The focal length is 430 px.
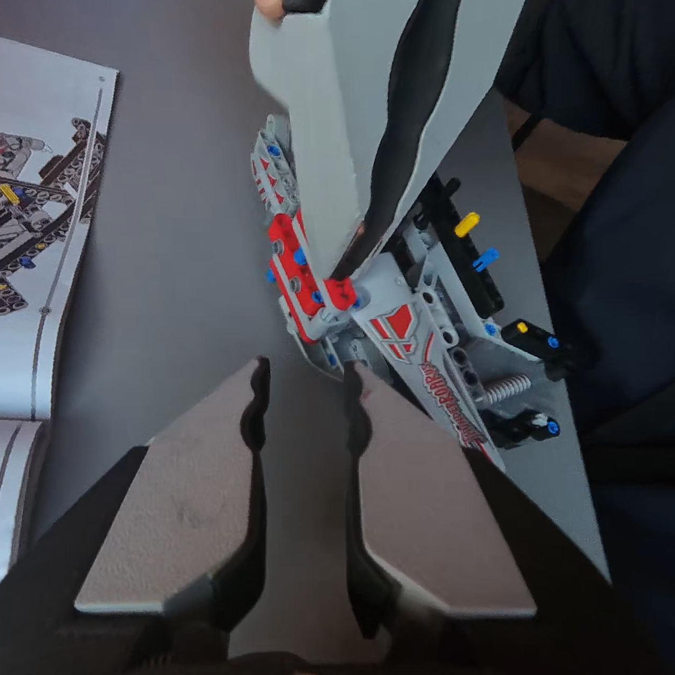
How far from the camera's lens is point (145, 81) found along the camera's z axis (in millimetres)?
241

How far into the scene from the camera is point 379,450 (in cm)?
9.1

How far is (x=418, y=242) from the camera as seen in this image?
0.589 feet

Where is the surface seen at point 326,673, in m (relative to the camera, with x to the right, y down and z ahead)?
(-0.001, 0.041, 0.046)

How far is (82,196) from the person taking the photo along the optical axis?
19.1 cm

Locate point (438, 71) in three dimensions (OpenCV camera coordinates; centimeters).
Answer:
(2.5, -6.6, 12.4)

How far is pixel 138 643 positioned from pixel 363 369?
0.283 ft

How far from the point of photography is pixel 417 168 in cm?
13.1

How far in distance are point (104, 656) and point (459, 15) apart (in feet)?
0.49

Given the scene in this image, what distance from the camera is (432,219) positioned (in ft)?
0.61

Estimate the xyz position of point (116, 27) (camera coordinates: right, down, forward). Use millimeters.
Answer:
(-122, -163, 253)

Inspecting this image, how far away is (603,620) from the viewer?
0.193 feet

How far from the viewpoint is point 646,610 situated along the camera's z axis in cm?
19.4

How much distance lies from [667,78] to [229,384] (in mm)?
354

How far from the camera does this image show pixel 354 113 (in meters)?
0.11
